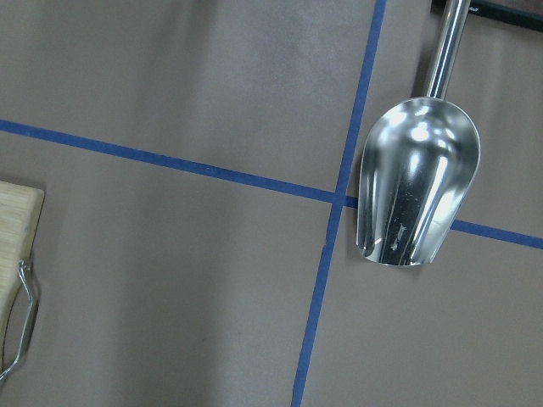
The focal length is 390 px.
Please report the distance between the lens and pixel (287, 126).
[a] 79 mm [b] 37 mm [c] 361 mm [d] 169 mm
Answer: c
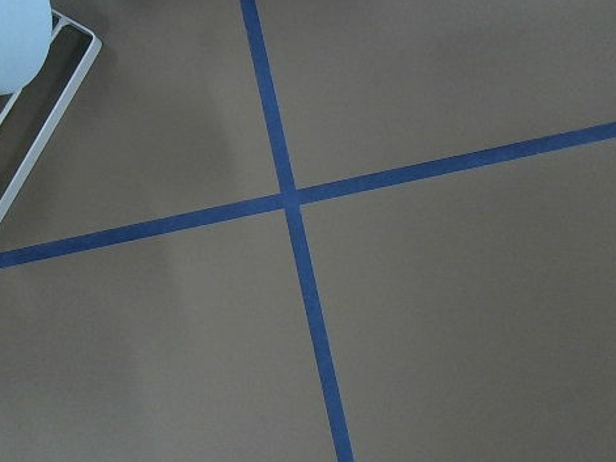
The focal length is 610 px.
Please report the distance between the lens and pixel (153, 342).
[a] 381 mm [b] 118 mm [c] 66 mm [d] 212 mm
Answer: a
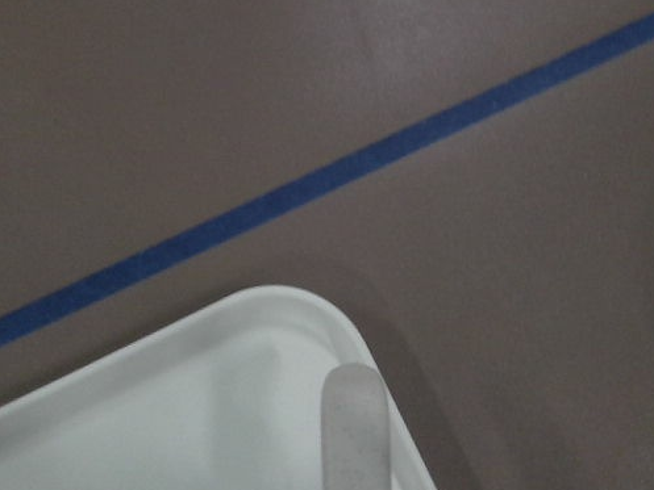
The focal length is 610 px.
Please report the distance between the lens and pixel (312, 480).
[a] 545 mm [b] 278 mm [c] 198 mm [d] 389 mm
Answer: c
